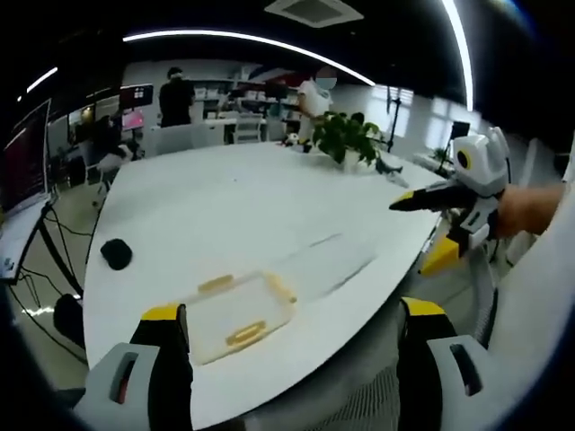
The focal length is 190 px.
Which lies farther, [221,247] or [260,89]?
[260,89]

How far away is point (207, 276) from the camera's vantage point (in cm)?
29.9

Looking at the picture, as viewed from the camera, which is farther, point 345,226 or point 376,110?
point 376,110

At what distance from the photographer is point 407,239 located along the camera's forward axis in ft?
1.55

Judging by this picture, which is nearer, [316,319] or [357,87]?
[316,319]

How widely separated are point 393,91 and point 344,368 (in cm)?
622.8

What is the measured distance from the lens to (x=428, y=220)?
0.59 meters

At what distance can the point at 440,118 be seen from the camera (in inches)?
133.33

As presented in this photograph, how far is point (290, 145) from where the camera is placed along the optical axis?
125.8 cm

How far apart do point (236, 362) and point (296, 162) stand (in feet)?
2.85

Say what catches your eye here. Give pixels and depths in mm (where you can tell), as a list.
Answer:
- white table [269, 207]: 520 mm
- clear plastic food container [237, 314]

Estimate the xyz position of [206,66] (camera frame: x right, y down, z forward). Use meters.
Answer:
(-2.205, -3.827, 3.363)

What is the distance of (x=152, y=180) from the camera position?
592 mm

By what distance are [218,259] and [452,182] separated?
415 millimetres

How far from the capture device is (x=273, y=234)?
1.393 feet

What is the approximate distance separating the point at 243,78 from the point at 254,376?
578.0 centimetres

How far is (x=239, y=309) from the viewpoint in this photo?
0.844ft

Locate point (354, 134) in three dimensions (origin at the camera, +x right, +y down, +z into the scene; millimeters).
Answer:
(295, -390, 812)
